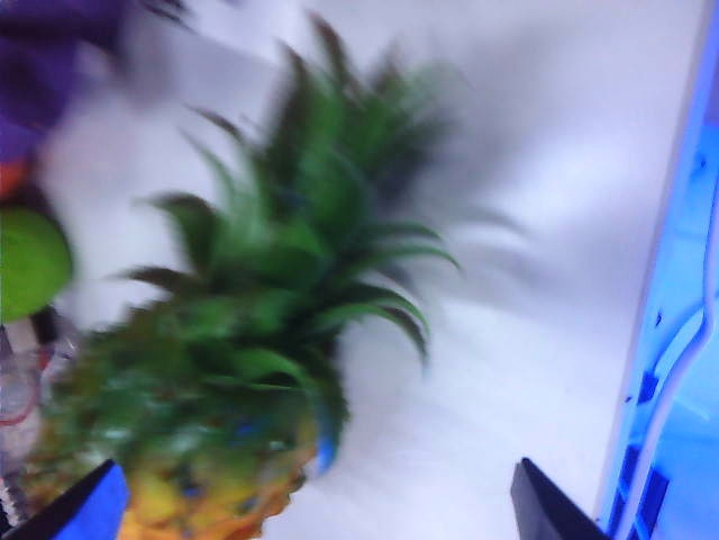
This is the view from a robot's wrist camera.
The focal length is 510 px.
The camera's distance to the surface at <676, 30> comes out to 11.3 cm.
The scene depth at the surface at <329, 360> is 22.1 cm.
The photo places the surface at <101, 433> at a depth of 15.5 cm.
